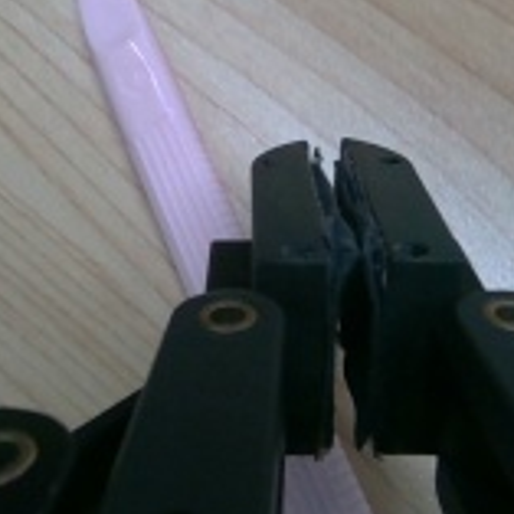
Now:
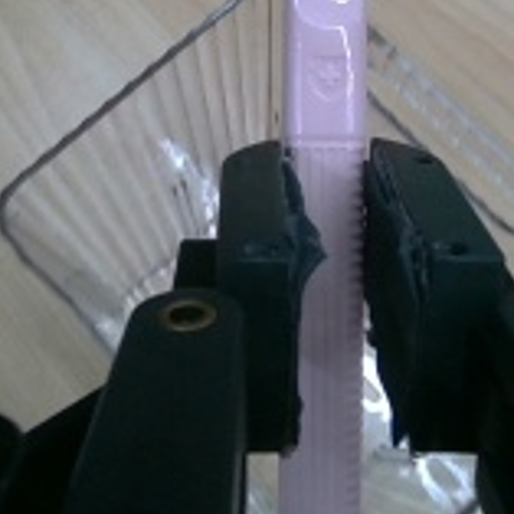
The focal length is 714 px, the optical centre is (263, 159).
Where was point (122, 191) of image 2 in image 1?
out of view
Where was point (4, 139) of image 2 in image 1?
out of view
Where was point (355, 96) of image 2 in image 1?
moved
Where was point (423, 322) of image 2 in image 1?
on the gripper
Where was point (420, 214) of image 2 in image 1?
on the gripper
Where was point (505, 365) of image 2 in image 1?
on the gripper
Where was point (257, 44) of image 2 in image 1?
out of view
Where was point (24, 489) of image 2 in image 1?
on the gripper
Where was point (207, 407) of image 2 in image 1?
on the gripper
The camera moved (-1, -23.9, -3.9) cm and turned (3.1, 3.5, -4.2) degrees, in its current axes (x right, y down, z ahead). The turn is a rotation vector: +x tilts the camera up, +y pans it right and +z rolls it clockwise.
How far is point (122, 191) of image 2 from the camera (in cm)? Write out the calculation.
In image 1: out of view, so can't triangulate
Depth: about 19.0 cm
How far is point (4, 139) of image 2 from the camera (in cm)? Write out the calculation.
In image 1: out of view, so can't triangulate
Depth: about 27.5 cm
